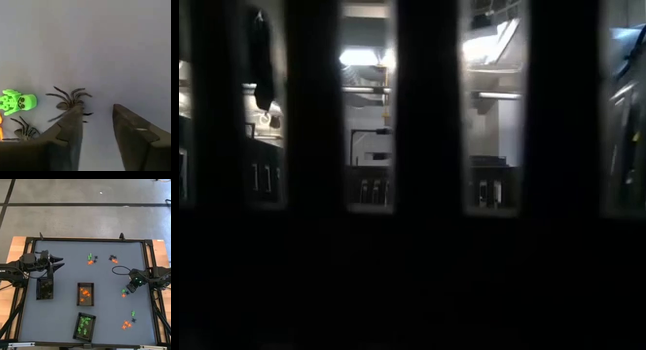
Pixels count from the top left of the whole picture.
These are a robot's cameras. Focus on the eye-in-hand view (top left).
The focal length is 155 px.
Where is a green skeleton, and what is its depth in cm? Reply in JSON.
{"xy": [16, 102], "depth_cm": 11.4}
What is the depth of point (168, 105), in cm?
9.6
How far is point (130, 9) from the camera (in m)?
0.10
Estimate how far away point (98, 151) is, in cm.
11.0
